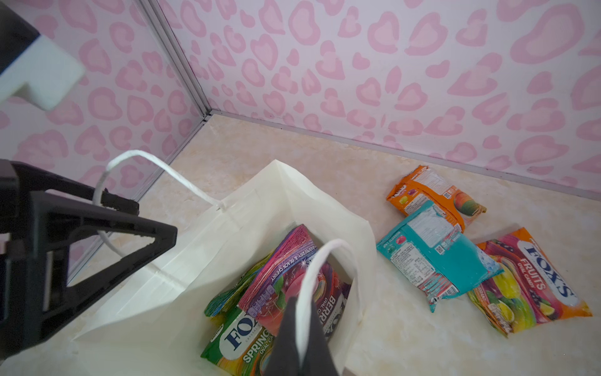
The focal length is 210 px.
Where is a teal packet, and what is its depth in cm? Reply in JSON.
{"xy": [426, 247], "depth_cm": 37.2}
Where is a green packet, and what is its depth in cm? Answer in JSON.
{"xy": [238, 347], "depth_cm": 24.6}
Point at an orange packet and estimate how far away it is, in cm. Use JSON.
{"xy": [422, 185], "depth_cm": 44.0}
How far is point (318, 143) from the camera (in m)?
0.58
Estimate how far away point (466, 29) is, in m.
0.34
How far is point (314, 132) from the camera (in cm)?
62.2
